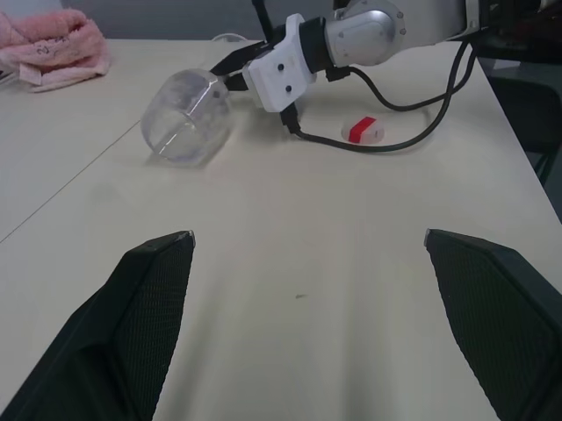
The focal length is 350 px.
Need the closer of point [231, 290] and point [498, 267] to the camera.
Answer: It looks like point [498, 267] is nearer.
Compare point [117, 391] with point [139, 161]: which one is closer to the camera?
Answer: I'd say point [117, 391].
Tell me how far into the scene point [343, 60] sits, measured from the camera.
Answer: The depth is 31.9 centimetres.
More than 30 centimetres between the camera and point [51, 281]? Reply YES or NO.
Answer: NO
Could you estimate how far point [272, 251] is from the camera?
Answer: Somewhere near 23.4 centimetres.
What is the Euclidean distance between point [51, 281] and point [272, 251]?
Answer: That's roughly 14.6 centimetres.
